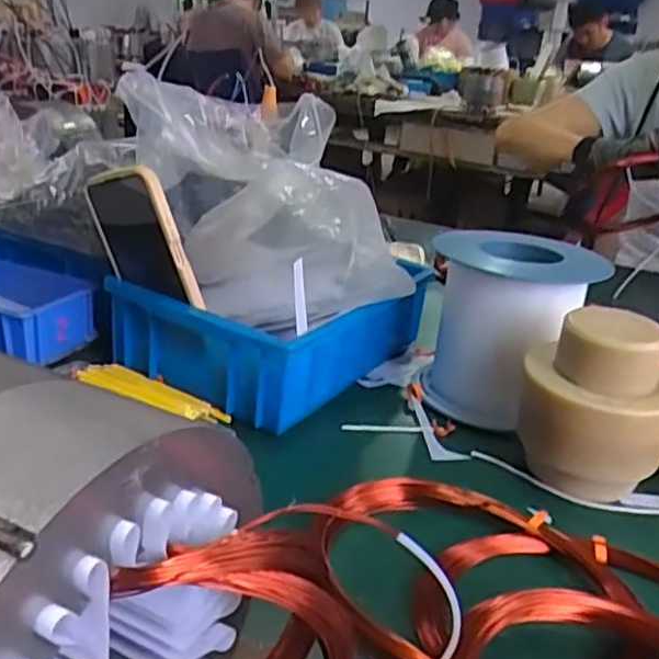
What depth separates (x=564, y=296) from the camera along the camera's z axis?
0.600m

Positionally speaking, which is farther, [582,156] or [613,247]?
[613,247]

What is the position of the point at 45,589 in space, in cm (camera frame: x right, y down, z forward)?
(-7.2, 6.6, 18.4)

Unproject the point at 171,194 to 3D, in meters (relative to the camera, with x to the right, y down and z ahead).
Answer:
(-0.140, -0.120, 0.640)

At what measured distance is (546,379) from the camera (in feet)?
1.726

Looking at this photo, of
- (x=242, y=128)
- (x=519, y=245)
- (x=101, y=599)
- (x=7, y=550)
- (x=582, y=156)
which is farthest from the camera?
(x=582, y=156)

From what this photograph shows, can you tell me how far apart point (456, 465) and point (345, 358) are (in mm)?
136

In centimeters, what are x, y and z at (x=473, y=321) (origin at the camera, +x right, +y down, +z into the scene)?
(12.5, -0.7, 63.1)

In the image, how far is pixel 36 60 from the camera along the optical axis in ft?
4.428

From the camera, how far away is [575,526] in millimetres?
515

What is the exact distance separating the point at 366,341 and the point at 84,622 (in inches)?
18.99

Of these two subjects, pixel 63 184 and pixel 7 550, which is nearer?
pixel 7 550

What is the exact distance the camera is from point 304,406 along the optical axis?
1.972 feet

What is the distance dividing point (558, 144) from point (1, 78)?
1.031 meters

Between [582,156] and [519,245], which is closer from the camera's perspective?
[519,245]

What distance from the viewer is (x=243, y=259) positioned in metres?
0.611

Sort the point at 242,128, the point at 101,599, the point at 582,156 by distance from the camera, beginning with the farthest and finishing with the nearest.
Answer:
the point at 582,156 > the point at 242,128 > the point at 101,599

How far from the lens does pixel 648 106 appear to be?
1240mm

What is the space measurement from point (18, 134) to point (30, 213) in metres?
0.332

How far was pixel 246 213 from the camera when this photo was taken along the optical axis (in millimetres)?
579

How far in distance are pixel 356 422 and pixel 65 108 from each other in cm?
81.6

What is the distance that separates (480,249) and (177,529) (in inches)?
18.99

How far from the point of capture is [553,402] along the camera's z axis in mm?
516
